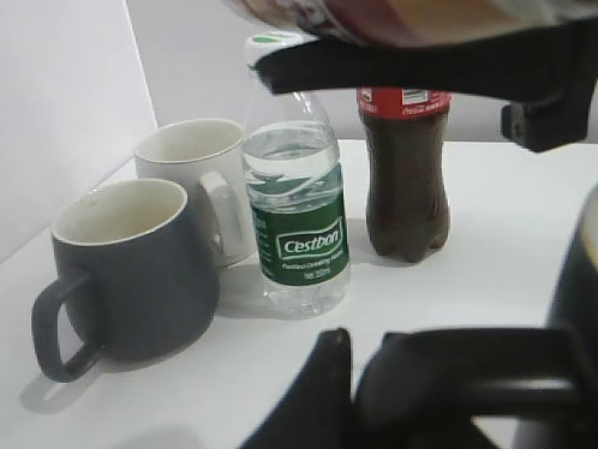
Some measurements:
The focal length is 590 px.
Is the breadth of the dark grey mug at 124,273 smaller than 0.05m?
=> no
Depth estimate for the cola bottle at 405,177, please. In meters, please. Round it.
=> Roughly 0.40m.
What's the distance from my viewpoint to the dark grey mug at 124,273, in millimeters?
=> 328mm or so.
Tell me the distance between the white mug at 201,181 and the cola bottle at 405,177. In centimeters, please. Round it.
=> They're about 14cm apart.
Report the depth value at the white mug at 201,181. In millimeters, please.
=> The camera is 404mm from the white mug at 201,181.
